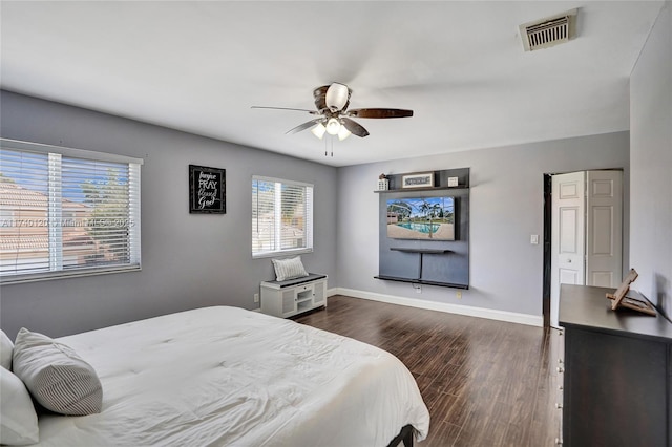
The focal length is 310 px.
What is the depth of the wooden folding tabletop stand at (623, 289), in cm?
155.2
